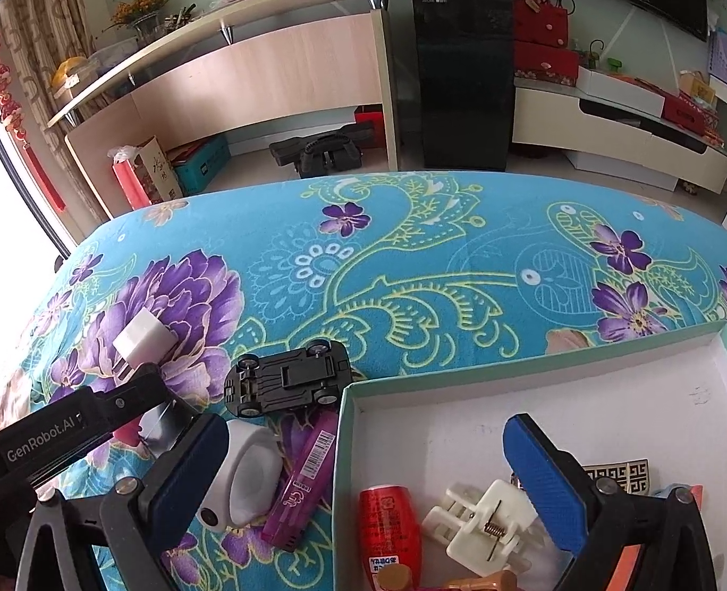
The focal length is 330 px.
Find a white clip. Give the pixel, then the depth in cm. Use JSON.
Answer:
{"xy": [482, 521], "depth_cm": 9.1}

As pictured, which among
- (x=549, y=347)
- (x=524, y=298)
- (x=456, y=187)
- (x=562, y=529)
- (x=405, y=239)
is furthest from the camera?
(x=456, y=187)

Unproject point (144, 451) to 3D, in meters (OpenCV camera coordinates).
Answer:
(-0.149, 0.102, 0.165)

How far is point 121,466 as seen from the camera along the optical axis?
0.16 m

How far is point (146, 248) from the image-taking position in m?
0.32

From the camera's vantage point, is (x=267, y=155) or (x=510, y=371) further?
(x=267, y=155)

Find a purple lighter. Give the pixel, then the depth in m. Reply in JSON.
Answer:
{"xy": [304, 481], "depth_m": 0.142}

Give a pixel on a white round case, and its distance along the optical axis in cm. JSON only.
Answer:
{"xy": [251, 476], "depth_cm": 14.2}

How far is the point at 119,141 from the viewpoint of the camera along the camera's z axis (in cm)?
105.2

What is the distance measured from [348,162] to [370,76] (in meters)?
0.38

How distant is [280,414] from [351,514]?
0.08m

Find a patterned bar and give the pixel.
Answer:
[618, 476]

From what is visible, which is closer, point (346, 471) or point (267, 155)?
point (346, 471)

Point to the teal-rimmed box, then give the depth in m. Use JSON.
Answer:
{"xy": [525, 361], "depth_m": 0.147}

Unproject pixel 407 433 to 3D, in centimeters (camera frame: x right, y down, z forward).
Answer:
(2.4, 7.2, 15.9)

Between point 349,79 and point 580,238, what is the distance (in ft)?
3.91

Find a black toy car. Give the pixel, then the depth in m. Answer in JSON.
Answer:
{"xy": [288, 377], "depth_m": 0.168}

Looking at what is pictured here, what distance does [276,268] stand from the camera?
0.25m

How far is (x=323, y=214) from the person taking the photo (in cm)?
28.4

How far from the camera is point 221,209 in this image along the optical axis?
333 mm

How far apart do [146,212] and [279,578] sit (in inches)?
17.91

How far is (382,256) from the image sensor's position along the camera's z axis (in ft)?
0.79

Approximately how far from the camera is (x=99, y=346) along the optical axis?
230mm
